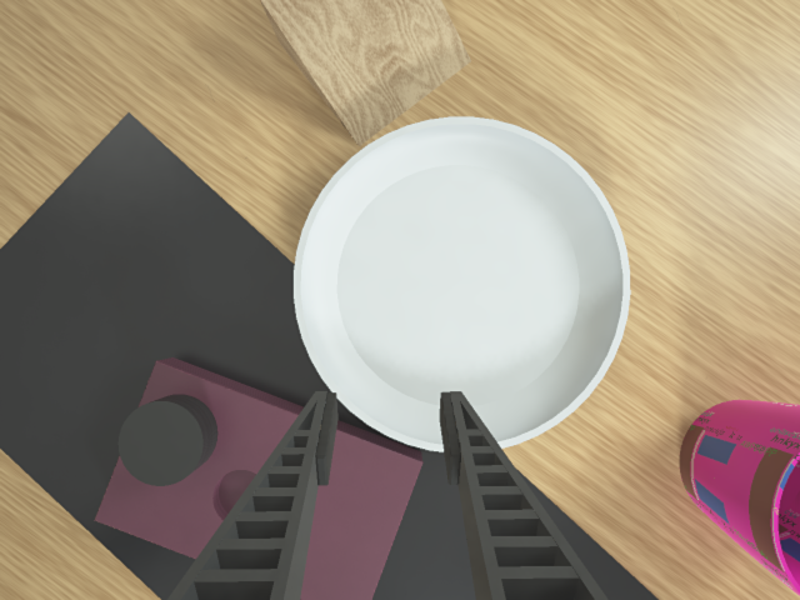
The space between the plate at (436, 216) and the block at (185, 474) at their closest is 0.008m.
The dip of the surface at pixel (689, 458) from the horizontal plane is 83 degrees.
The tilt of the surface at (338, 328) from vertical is 67 degrees.
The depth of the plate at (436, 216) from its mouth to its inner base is 0.019m.
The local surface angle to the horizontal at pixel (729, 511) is 85 degrees.
